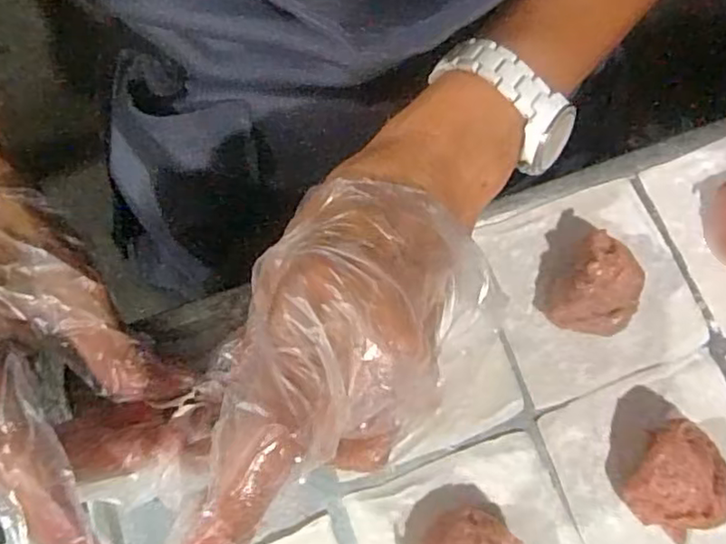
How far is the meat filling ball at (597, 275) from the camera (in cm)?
25.4
